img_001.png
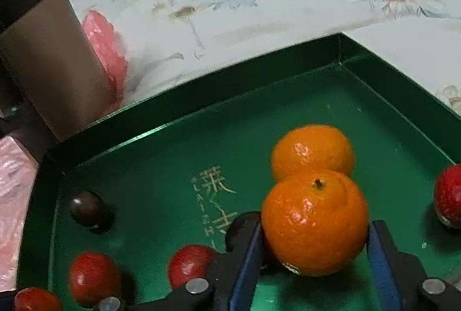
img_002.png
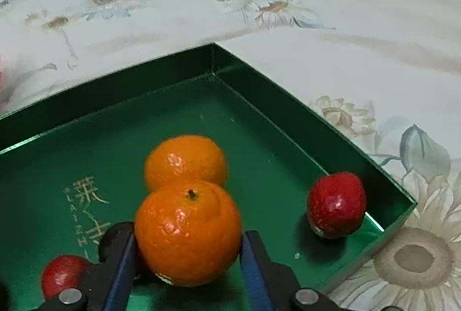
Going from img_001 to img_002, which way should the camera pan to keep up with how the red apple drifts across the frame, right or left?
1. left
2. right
1. left

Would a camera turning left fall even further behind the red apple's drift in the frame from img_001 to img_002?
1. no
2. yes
1. no

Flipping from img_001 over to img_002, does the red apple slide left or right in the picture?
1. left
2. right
1. left

